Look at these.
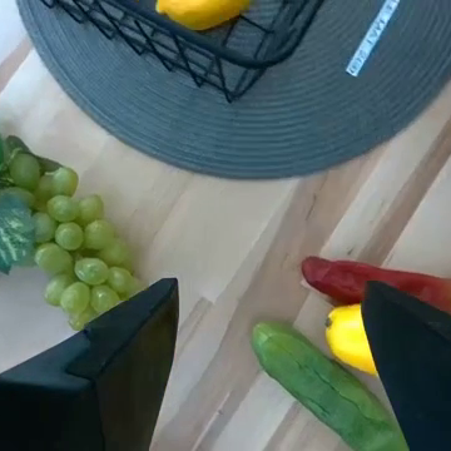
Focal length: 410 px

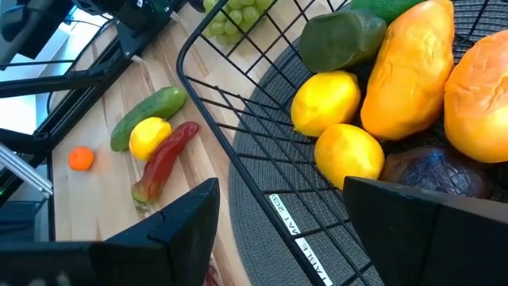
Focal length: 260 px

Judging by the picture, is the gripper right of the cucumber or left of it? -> Right
